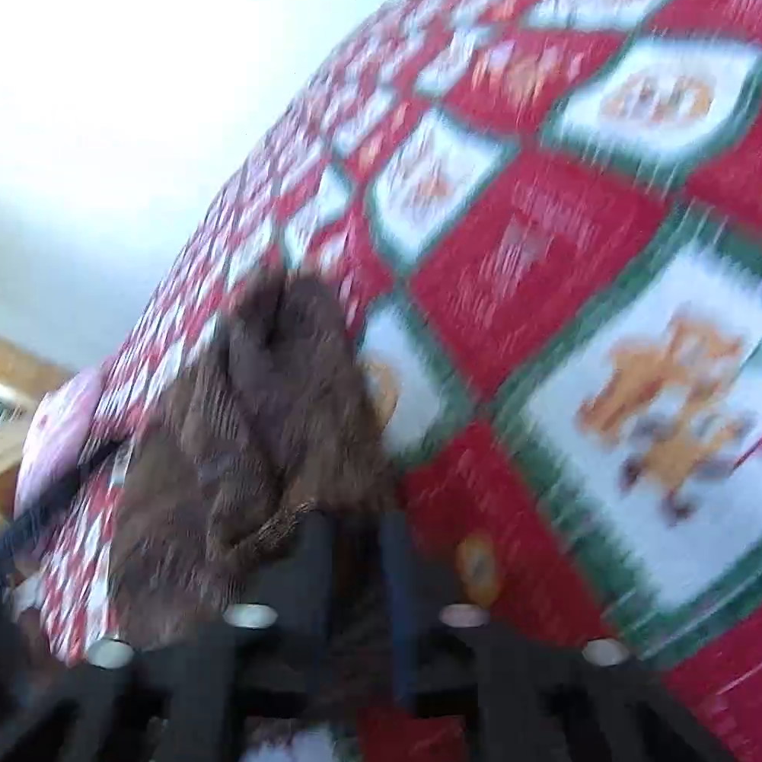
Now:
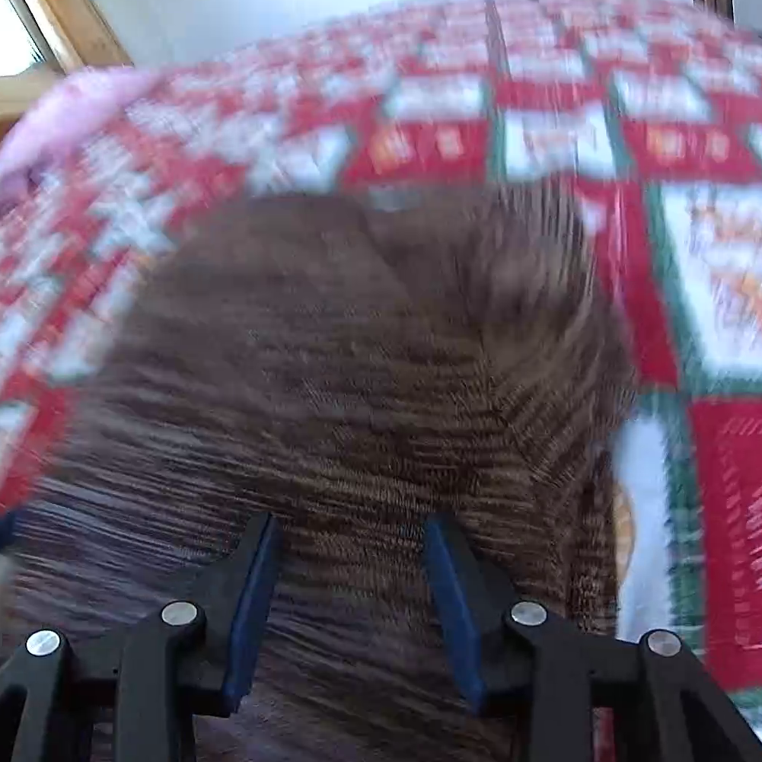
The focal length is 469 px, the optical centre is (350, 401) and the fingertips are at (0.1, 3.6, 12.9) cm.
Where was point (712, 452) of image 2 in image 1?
[428, 290]
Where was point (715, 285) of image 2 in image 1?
[405, 208]
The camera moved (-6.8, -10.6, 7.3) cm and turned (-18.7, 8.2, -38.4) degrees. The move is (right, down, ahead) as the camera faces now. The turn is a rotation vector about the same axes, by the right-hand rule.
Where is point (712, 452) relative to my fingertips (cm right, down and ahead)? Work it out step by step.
Match in image 1: (428, 290)
Lens distortion: significant, but it mostly cancels in the depth
Corrected for the turn = (428, 290) rotated by (18.7, -8.2, 38.4) degrees = (479, 188)
Disparity in y = 188 - 452 = -264 px
Pixels from centre = 188 - 401 = -213 px
Depth = (focal length * move down - pixels from centre * move ahead) / disparity = (469 * (-10.6) - (-213) * 7.3) / (-264) = (-4971.4 - (-1554.9)) / (-264) = -3416.5 / (-264) = 12.9 cm
Right of the camera: about 12.9 cm
Down from the camera: about 1.8 cm
From the fingertips = (right, down, depth) - fingertips = (12.9, 1.8, 12.9) - (0.1, 3.6, 12.9) = (12.8, -1.8, 0.0) cm
Would closing now pinch that exact spot? no
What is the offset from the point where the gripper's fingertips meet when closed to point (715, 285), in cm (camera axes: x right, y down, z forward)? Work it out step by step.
Match in image 1: (405, 208)
Lens distortion: too large to triangulate
Depth by eye: about 15.5 cm
Right of the camera: about 16.1 cm
Down from the camera: about -5.1 cm
From the fingertips = (right, down, depth) - fingertips = (16.1, -5.1, 15.5) - (0.1, 3.6, 12.9) = (16.0, -8.7, 2.6) cm
Would closing now pinch that exact spot? no
